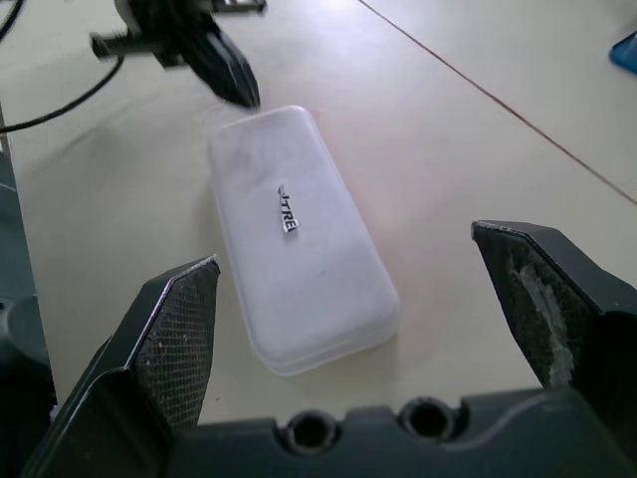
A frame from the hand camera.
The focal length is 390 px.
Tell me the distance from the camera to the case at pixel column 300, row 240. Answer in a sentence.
Along the camera's viewing axis, the case at pixel column 300, row 240 is 25.7 centimeters out.
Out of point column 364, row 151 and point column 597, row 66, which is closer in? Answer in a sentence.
Of point column 364, row 151 and point column 597, row 66, the shallower in depth is point column 364, row 151.
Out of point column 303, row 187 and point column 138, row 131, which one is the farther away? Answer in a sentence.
Of point column 303, row 187 and point column 138, row 131, the more remote from the camera is point column 138, row 131.
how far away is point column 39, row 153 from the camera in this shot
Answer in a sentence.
In camera coordinates, point column 39, row 153 has a depth of 32.7 centimeters.
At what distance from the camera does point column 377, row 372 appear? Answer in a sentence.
In camera coordinates, point column 377, row 372 has a depth of 22.7 centimeters.
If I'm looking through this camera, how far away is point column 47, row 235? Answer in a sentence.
The distance from the camera to point column 47, row 235 is 28.5 centimeters.
